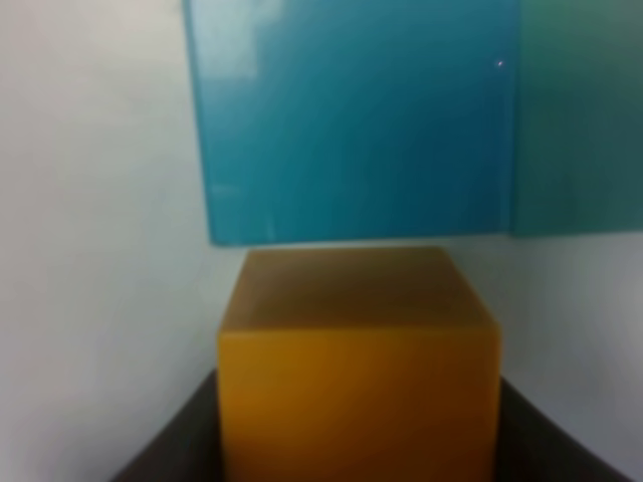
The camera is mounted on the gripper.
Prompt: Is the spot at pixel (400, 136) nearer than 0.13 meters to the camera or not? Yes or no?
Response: yes

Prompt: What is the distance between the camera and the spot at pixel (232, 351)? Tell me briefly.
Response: Depth: 0.087 meters.

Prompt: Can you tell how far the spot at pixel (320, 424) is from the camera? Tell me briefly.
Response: 0.089 meters.

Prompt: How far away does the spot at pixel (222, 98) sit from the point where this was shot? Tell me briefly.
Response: Maybe 0.082 meters.

